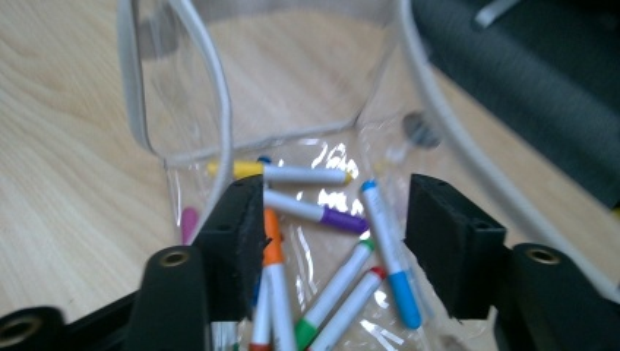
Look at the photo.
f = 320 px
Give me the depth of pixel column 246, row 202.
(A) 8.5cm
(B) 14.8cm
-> (A) 8.5cm
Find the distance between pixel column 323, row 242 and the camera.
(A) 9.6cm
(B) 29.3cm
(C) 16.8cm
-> (B) 29.3cm
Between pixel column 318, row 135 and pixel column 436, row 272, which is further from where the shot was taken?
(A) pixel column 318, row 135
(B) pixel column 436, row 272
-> (A) pixel column 318, row 135
